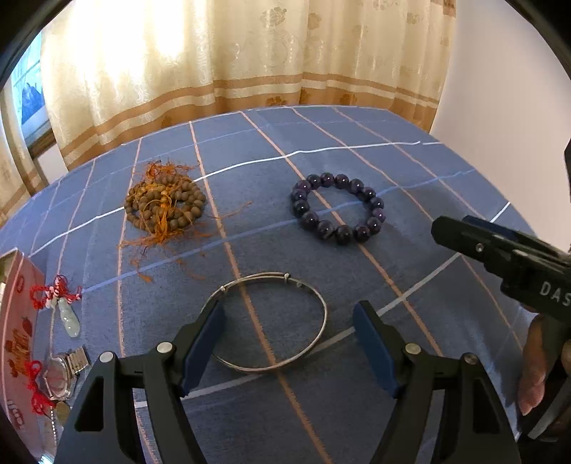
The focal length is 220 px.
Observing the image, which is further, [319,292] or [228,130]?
[228,130]

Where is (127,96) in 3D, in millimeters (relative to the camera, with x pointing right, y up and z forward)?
(-457, 430, 388)

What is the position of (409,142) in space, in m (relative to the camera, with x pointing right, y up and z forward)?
(0.210, 0.179, 0.304)

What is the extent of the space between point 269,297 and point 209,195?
113 millimetres

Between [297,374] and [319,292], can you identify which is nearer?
[297,374]

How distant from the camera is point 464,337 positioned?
0.353 ft

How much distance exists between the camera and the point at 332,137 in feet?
0.904

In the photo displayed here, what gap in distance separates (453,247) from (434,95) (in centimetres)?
147.1

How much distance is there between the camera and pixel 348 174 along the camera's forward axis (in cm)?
21.6

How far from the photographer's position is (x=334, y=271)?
0.142 m

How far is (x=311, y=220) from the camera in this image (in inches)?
6.28

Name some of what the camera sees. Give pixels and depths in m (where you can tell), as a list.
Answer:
- silver bangle (271, 321)
- red patterned box (16, 321)
- blue checked tablecloth (410, 171): 0.235 m

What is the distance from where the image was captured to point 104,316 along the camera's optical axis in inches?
4.27

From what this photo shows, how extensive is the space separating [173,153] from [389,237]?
268 millimetres

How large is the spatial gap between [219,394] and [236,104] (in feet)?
2.440

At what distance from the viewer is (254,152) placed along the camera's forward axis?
236 millimetres

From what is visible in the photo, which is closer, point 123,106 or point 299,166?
point 299,166

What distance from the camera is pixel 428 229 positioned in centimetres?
17.1
